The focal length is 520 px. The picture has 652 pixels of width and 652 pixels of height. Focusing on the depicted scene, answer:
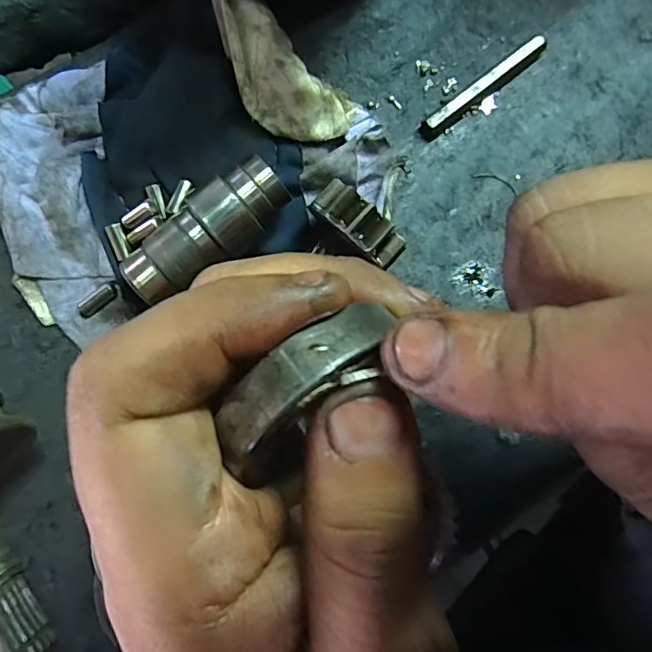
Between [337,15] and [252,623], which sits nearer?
[252,623]

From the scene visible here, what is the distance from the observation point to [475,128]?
0.770 ft

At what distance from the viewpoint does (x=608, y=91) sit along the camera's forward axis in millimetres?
239

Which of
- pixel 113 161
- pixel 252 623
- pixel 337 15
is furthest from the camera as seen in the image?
pixel 337 15

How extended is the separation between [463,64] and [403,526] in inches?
8.75

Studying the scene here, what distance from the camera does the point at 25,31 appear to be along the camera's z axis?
0.219 m

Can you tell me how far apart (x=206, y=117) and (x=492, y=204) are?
131mm

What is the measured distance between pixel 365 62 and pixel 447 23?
0.149ft

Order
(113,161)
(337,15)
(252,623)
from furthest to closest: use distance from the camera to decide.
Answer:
(337,15), (113,161), (252,623)

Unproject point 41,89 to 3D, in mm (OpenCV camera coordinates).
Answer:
(-121, -100, 199)

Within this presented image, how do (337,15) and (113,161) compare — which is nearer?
(113,161)

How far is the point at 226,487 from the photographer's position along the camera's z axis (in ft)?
0.290

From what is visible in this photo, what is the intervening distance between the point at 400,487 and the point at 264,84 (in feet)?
0.550

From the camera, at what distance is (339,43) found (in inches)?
8.95

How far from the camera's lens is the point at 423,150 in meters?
0.232

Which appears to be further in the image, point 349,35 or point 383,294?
point 349,35

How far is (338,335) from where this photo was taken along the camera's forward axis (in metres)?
0.085

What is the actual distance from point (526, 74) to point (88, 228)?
211 millimetres

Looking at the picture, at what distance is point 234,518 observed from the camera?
8.7 cm

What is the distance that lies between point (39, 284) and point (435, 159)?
0.593 ft

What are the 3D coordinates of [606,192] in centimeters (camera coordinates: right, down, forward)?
(5.0, -2.5, 9.5)

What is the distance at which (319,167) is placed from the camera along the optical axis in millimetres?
212

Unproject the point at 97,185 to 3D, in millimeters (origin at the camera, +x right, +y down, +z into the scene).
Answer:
(-92, -57, 197)
